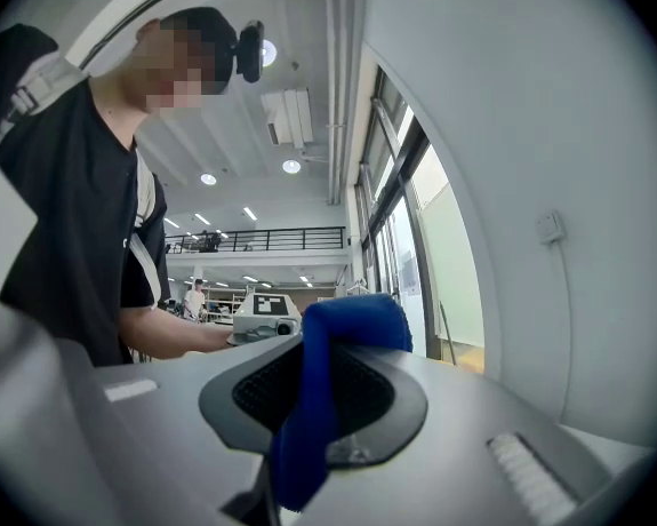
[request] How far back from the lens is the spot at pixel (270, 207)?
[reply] 18.8 ft
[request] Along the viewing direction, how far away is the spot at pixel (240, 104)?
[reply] 9.0 ft
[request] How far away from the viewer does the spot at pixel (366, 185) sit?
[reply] 12.3 ft
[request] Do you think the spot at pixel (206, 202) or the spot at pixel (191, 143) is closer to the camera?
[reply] the spot at pixel (191, 143)
